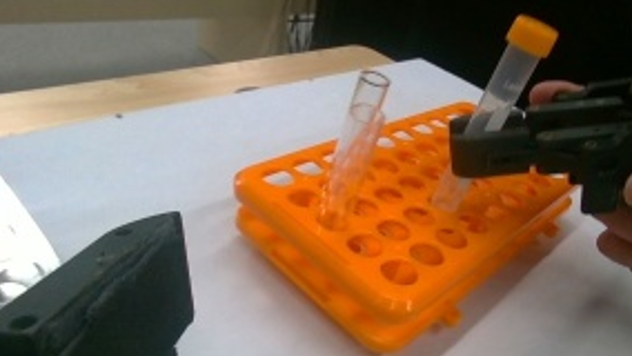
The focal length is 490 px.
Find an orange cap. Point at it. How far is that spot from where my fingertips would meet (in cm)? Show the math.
Where the fingertips would meet: at (418, 228), depth ≈ 11.2 cm
Orange cap: at (530, 36), depth ≈ 22.0 cm
Forward = object depth − fingertip depth = 22.0 − 11.2 = 10.8 cm
Right of the fingertips ≈ 6.1 cm
Down from the fingertips ≈ -8.6 cm
Straight-line distance = √(forward² + right² + down²) = √(10.8² + 6.1² + (-8.6)²) = 15.1 cm
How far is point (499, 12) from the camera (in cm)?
119.0
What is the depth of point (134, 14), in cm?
149.0
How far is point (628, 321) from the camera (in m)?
0.313
